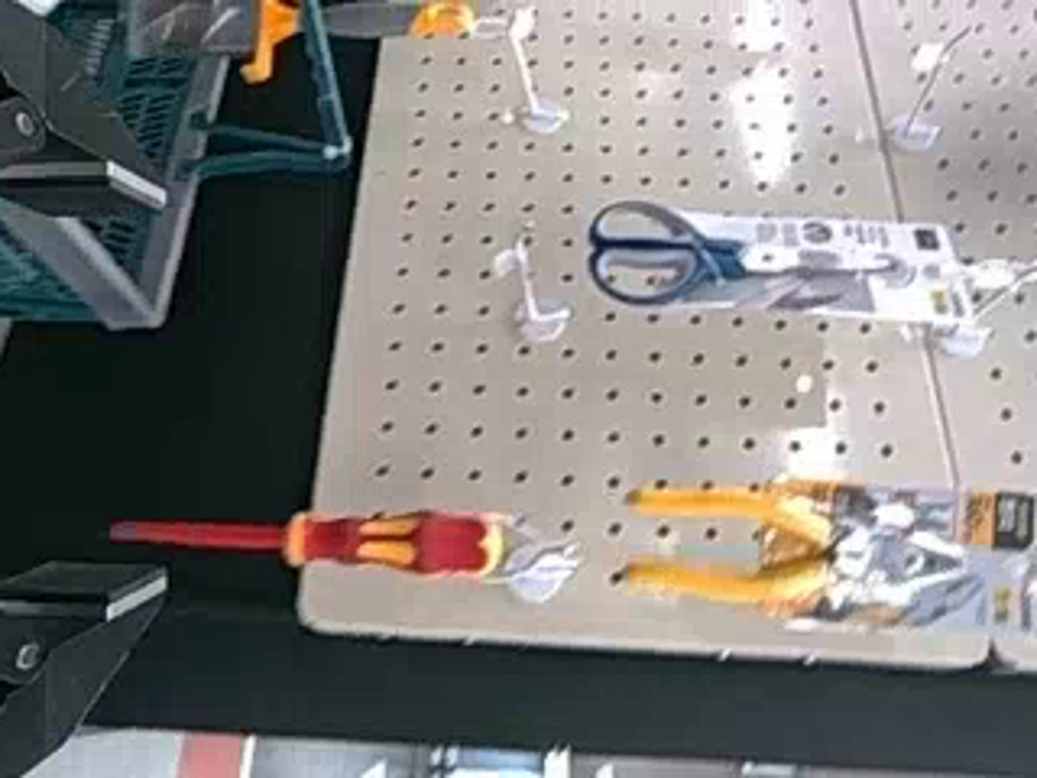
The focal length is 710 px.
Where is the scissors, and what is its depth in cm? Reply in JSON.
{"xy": [701, 260], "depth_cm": 39.2}
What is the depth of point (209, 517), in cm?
46.2
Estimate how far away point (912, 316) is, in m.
0.380
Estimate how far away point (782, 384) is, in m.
0.462
